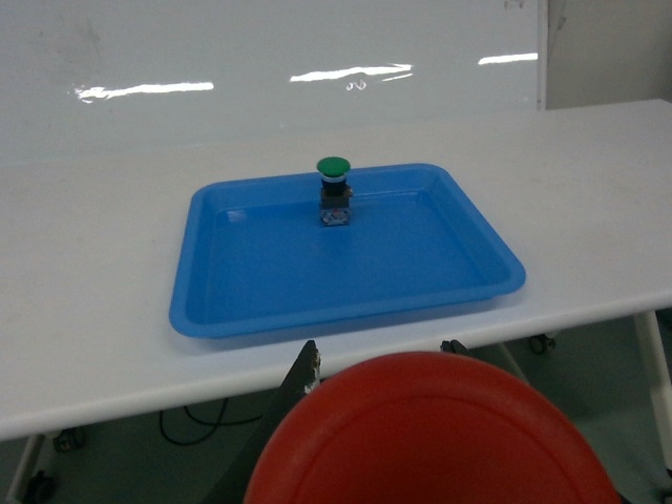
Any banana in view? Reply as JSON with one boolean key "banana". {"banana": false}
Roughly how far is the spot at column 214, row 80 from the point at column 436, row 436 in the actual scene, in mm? 748
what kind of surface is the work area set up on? It's a white tabletop, with a glossy pale panel behind it.
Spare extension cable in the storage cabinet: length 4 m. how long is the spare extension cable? 4 m
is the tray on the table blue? Yes, it's blue.
